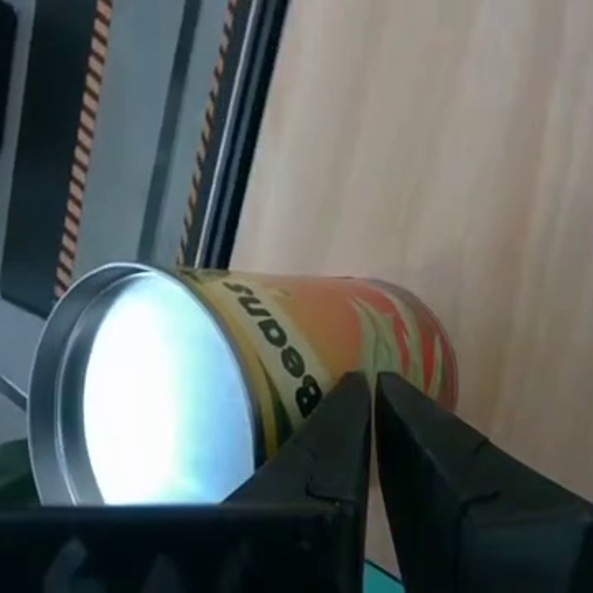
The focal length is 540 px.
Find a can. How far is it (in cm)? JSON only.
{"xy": [191, 359], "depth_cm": 10.8}
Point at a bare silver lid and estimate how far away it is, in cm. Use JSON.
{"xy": [140, 409], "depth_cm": 11.8}
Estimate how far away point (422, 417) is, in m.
0.08
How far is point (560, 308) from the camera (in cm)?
15.2
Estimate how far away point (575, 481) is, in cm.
15.0
